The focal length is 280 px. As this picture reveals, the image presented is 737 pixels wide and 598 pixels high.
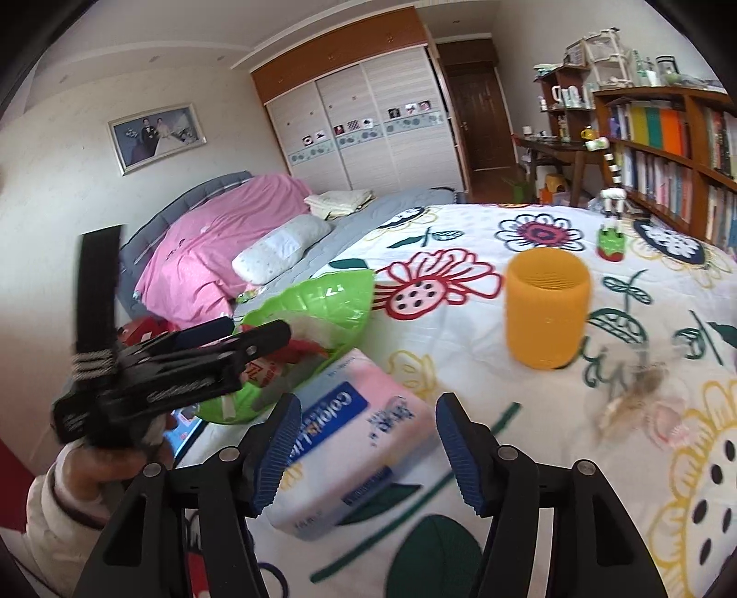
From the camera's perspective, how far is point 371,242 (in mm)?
531

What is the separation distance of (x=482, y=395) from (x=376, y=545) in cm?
13.7

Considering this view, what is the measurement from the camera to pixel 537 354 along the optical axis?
0.192m

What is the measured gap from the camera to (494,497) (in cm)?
6.0

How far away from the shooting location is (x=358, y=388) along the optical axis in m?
0.188

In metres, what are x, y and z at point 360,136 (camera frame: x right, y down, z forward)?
(-0.127, -2.367, 3.014)

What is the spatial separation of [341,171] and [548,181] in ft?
8.419

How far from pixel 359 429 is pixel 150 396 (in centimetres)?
12.1

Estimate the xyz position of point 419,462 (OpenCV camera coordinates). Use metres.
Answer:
(0.035, 0.098, 0.182)

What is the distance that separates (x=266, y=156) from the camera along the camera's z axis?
307.0 cm

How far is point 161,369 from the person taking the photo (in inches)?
4.52

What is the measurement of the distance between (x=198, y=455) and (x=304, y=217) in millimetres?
1751

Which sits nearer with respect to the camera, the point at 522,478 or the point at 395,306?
the point at 522,478

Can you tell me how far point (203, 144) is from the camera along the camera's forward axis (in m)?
2.137

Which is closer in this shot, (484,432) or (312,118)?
(484,432)

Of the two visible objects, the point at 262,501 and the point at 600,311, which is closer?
the point at 262,501

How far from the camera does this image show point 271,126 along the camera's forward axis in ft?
10.112

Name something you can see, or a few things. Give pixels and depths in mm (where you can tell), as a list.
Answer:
- bowl (322, 299): 363 mm
- pink-and-white tissue pack (350, 436): 162 mm
- green toy (610, 239)
- yellow mug (546, 312): 164 mm
